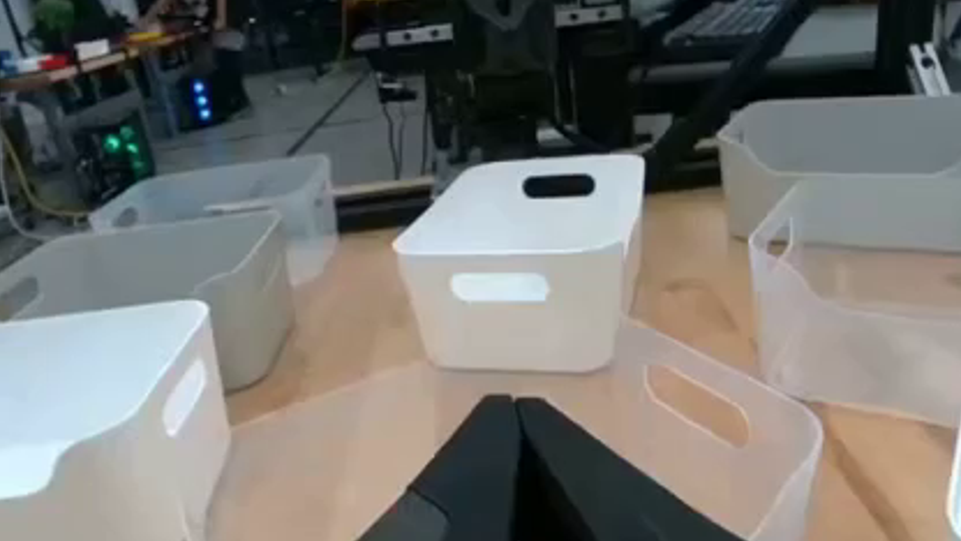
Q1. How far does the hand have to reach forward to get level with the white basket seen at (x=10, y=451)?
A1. 29.4 cm.

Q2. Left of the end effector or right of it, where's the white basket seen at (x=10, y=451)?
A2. Left.

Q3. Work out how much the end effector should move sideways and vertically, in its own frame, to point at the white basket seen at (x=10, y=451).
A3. Left by 27.1 cm, then down by 17.8 cm.

